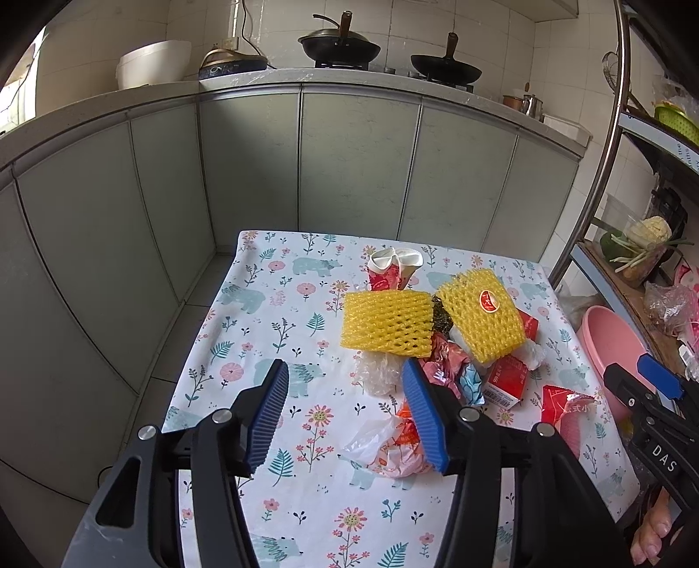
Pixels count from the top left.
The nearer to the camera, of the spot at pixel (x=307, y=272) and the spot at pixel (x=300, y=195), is the spot at pixel (x=307, y=272).
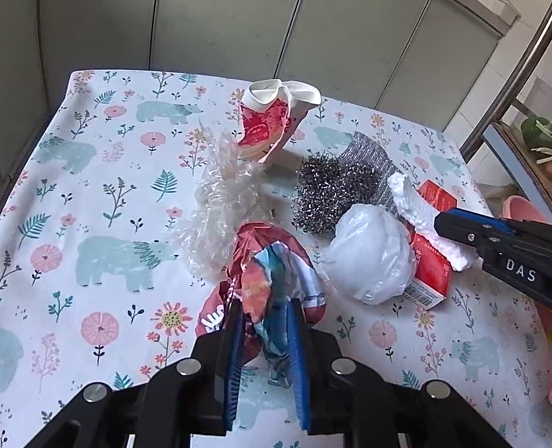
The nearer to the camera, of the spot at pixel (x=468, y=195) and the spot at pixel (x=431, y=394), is the spot at pixel (x=431, y=394).
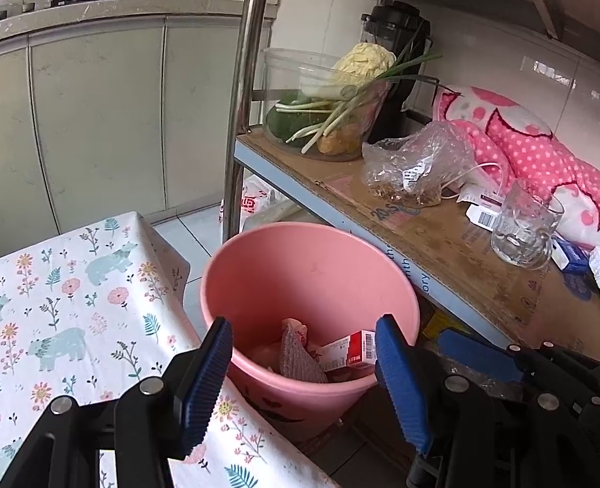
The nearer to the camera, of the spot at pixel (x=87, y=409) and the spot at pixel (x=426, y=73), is the spot at pixel (x=87, y=409).
